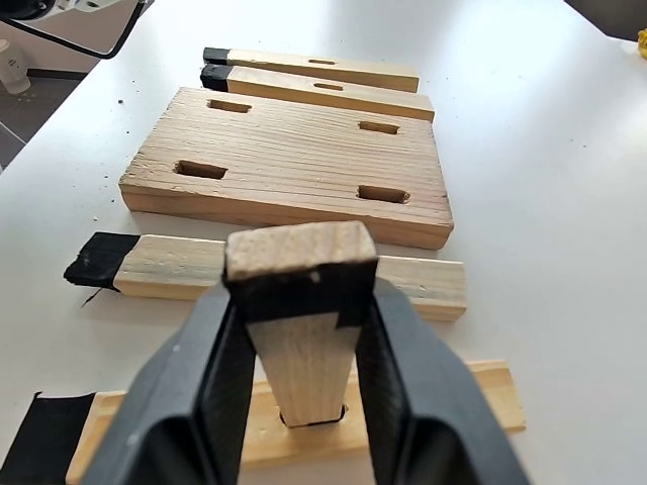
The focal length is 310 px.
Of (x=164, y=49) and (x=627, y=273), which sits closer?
(x=627, y=273)

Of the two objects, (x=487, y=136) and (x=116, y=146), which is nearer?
(x=116, y=146)

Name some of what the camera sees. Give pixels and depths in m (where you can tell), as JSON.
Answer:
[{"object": "leg", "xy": [446, 404]}, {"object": "crossbar", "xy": [298, 251], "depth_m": 0.069}]

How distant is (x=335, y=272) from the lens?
0.068 metres

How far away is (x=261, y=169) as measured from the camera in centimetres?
22.7

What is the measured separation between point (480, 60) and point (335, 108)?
27.9 centimetres

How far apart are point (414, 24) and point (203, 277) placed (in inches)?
20.34

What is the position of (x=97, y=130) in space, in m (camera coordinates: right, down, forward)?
(-0.193, -0.117, 0.275)

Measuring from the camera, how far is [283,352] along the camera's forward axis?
3.32 inches

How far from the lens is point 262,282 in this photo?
0.221 feet

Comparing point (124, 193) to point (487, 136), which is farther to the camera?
point (487, 136)

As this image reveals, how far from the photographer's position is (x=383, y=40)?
1.399 ft

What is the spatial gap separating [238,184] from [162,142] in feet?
0.246

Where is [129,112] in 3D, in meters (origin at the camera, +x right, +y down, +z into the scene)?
(-0.175, -0.142, 0.295)

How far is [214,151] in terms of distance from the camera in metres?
0.235

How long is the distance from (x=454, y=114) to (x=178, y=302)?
13.05 inches

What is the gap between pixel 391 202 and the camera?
0.754 feet

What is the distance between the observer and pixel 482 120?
0.330 meters
